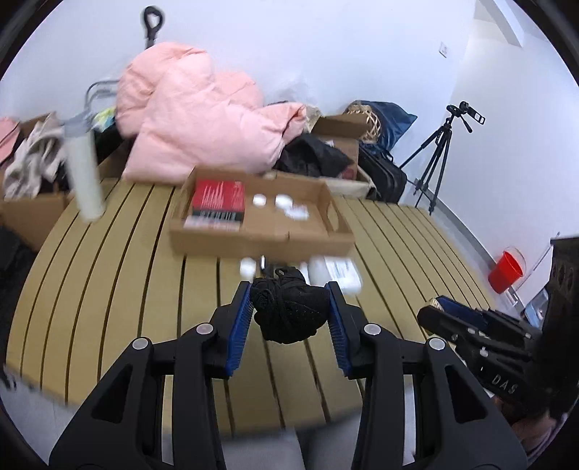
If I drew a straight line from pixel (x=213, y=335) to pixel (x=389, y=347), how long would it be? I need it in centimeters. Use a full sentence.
The actual distance between pixel (x=213, y=335) and pixel (x=389, y=347) is close to 6.2 centimeters.
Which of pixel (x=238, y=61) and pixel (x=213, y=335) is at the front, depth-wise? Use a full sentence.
Comparing how far pixel (x=238, y=61) and pixel (x=213, y=335) are from the camera, the nearer is pixel (x=213, y=335).
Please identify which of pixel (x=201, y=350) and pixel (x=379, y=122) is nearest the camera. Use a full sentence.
Looking at pixel (x=201, y=350) and pixel (x=379, y=122), what sits nearer the lens is pixel (x=201, y=350).
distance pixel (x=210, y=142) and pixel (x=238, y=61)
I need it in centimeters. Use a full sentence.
The distance from pixel (x=210, y=142) to pixel (x=238, y=61) is 57.3 centimeters.
